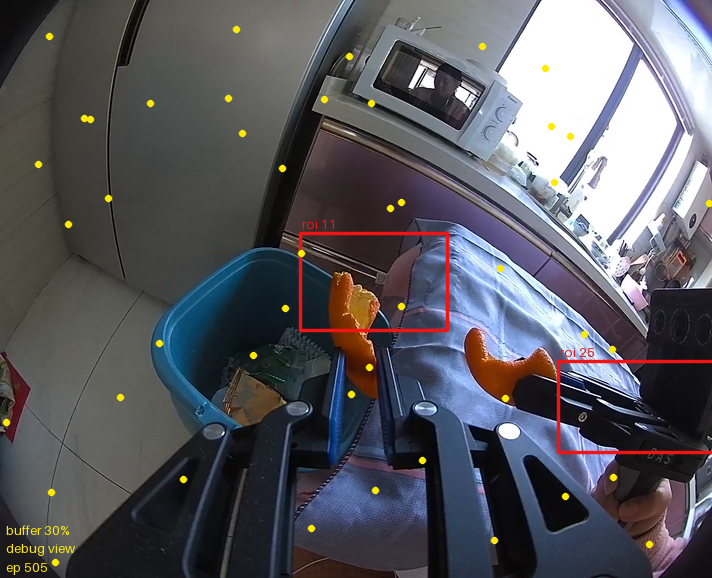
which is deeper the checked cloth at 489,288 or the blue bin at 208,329 the checked cloth
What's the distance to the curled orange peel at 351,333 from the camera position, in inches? about 5 in
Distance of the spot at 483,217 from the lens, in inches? about 24 in
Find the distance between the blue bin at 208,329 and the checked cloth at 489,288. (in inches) about 13 in
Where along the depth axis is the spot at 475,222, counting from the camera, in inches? about 25 in
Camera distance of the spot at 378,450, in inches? about 6 in
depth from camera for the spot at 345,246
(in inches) about 28 in
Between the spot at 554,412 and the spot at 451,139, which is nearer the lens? the spot at 554,412
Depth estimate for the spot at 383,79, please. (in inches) about 23 in
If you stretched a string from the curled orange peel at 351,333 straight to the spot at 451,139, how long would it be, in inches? about 29 in
